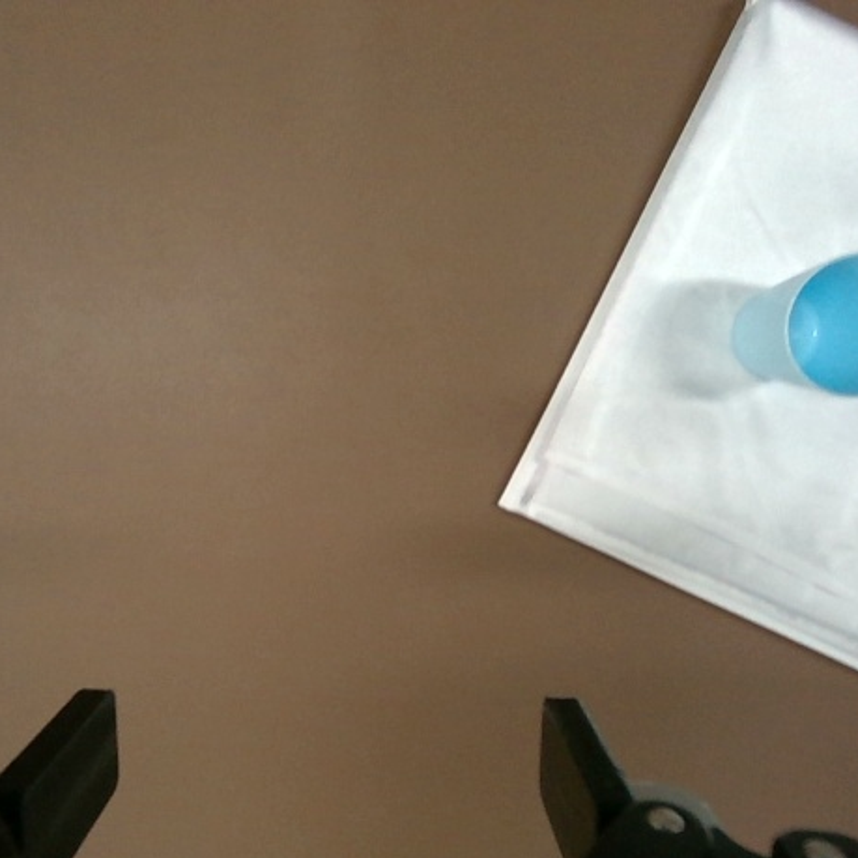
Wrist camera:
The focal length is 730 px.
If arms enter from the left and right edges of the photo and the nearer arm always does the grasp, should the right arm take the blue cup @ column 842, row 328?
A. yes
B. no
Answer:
A.
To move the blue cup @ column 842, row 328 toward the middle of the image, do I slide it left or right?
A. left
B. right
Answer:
A.
